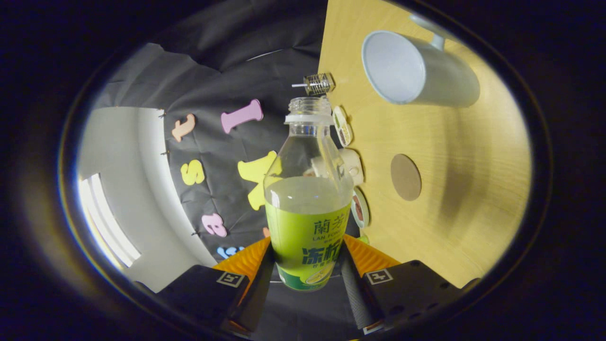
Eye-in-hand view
**Question:** What's the z-distance of pixel (225, 205) from the camera in metres?
**Answer:** Roughly 0.938 m.

**Question:** Check: the bottle near (308, 198) nearer than 0.15 m to camera?
**Answer:** Yes

**Question:** what is distance between pixel (225, 205) and the round brown coaster near (405, 177)
Give it in metres.
**Answer:** That's roughly 1.054 m.

**Question:** I need the actual distance from the bottle near (308, 198) to the metal stem near (317, 85), not the on-screen one. Give it in metres.
**Answer:** It comes to 0.605 m.

**Question:** Please identify which of the round brown coaster near (405, 177) and the metal stem near (317, 85) is nearest the camera.
**Answer:** The round brown coaster is closer to the camera.

**Question:** whats closer to the camera pixel (207, 76) or pixel (341, 230)
**Answer:** Pixel (341, 230), it seems.

